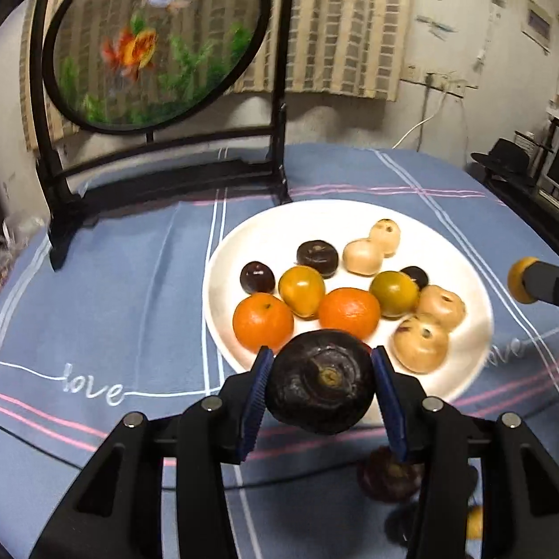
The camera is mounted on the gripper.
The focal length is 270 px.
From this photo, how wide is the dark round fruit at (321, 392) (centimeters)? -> Around 4.3 cm
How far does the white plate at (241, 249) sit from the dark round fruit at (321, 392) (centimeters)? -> Around 18.9 cm
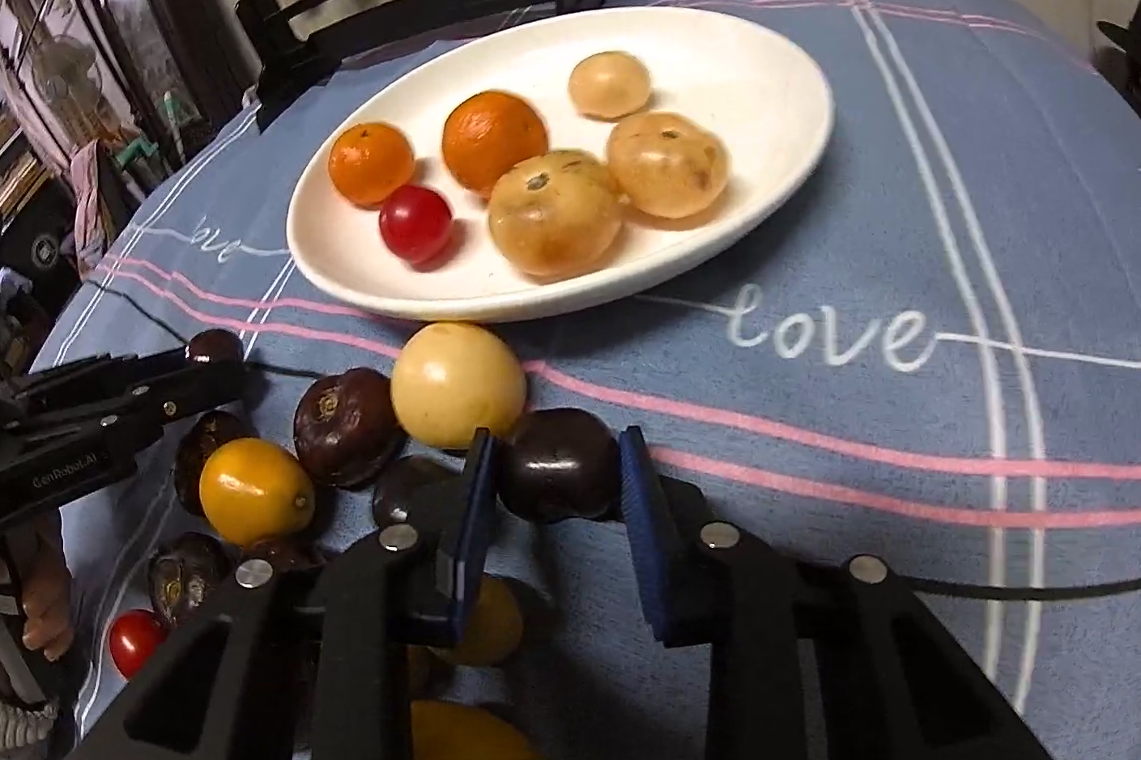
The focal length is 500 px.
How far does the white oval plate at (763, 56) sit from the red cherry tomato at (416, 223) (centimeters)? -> Around 18.2 cm
